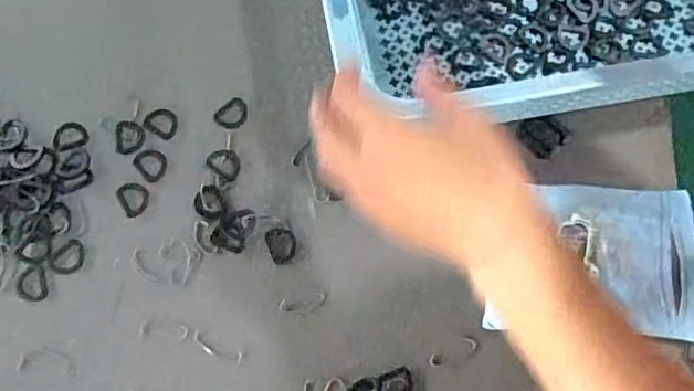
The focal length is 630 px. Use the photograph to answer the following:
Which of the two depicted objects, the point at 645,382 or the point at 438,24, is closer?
the point at 645,382

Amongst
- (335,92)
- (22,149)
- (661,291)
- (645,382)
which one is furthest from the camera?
(22,149)

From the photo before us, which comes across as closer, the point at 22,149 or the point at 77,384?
the point at 77,384

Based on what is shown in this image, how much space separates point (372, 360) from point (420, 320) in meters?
0.05

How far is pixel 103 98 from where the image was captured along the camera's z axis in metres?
0.55

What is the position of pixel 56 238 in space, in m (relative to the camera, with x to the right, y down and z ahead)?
(-0.236, 0.035, 0.513)

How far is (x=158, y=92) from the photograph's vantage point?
0.55 m

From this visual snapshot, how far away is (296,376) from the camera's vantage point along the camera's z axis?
47.5 centimetres

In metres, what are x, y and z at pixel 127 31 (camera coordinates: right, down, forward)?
(-0.200, -0.150, 0.575)

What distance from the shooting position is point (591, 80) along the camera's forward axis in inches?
16.76

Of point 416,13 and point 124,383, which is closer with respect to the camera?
point 124,383

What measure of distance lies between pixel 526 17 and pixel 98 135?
0.39 metres

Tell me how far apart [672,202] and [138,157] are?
1.433 feet

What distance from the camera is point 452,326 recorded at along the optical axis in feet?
1.61

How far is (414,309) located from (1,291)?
331mm

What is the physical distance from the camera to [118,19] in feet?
1.90

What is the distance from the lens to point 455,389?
474 mm

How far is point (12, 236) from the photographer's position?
1.689ft

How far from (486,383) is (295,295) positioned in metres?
0.16

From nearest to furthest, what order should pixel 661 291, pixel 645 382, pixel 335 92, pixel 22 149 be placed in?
pixel 645 382, pixel 335 92, pixel 661 291, pixel 22 149

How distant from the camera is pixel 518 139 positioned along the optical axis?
20.85 inches

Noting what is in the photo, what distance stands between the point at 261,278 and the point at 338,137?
8.03 inches

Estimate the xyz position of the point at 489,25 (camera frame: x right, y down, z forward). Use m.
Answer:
(0.128, -0.153, 0.569)
